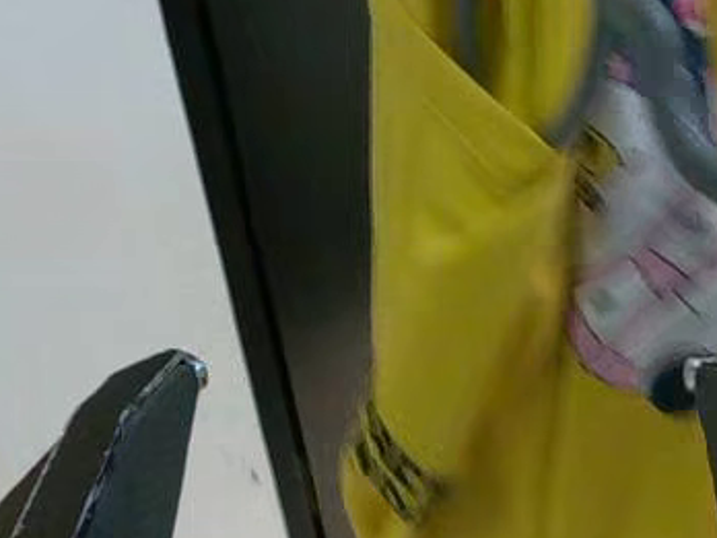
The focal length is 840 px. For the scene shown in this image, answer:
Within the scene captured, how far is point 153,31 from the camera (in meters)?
0.89

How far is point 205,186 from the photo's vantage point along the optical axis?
0.94 meters

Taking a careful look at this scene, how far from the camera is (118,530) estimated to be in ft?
0.27

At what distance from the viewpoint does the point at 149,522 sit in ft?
0.29

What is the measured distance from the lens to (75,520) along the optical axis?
0.07 m

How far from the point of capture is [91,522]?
75 millimetres
